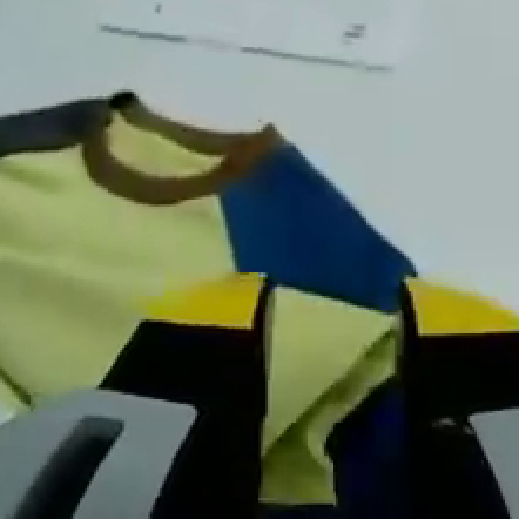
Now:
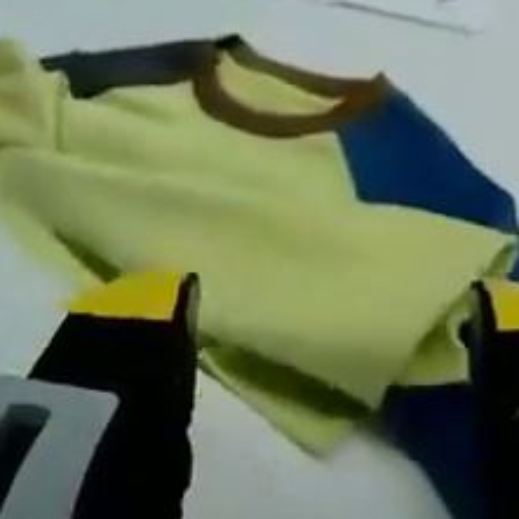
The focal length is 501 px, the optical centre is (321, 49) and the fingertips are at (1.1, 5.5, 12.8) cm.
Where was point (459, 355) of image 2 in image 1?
[317, 467]
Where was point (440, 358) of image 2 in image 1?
[298, 476]
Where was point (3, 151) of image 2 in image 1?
out of view
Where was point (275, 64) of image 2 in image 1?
[165, 122]
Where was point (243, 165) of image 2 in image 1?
[122, 238]
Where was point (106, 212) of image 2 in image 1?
out of view
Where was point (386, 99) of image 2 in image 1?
[274, 153]
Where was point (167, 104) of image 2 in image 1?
[57, 171]
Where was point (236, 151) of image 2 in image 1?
[117, 222]
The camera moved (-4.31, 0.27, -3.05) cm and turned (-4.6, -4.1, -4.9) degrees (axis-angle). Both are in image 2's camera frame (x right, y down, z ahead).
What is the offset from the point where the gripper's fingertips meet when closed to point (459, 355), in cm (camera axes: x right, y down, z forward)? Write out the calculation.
Match in image 1: (317, 467)
Lens distortion: too large to triangulate
Depth ≈ 15.2 cm
Right of the camera ≈ 5.0 cm
Down from the camera ≈ 11.1 cm
Offset = (right, down, depth) − fingertips = (5.0, 11.1, 15.2) − (1.1, 5.5, 12.8) = (3.9, 5.6, 2.4) cm
If I closed now, would that point be between the fingertips? no
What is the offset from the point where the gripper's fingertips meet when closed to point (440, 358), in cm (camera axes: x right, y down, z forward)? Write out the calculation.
Match in image 1: (298, 476)
Lens distortion: too large to triangulate
Depth ≈ 15.4 cm
Right of the camera ≈ 4.3 cm
Down from the camera ≈ 11.3 cm
Offset = (right, down, depth) − fingertips = (4.3, 11.3, 15.4) − (1.1, 5.5, 12.8) = (3.2, 5.8, 2.6) cm
If I closed now, would that point be between the fingertips? no
